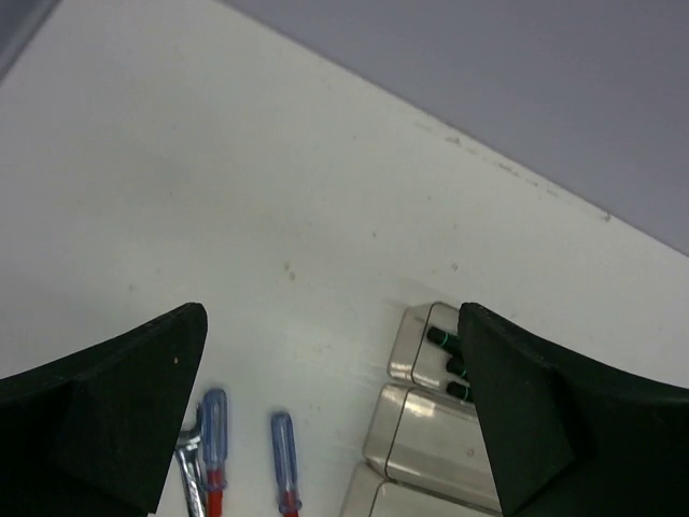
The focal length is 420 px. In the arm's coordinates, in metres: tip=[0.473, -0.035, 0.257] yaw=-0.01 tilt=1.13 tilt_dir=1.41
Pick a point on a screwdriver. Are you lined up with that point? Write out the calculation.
Screwdriver: pixel (281, 420)
Going straight down, the gripper lands at: (259, 340)
Error right in the picture ≈ 0.021 m
Error up in the picture ≈ -0.071 m
Picture right, in the arm's axes = (cos(yaw), sin(yaw)) = (cos(-0.01), sin(-0.01)) = (1.000, -0.010)
Picture up, in the arm's axes = (-sin(yaw), cos(yaw)) = (0.010, 1.000)
Move = error right × picture right + error up × picture up = 0.021 × (1.000, -0.010) + (-0.071) × (0.010, 1.000) = (0.020, -0.071) m
Goal = tip + move = (0.473, -0.035) + (0.020, -0.071) = (0.493, -0.106) m
Length of the move = √(0.020² + (-0.071)²) = 0.074 m
Lined up (within 0.02 m)? 0.074 ≥ 0.02, so no
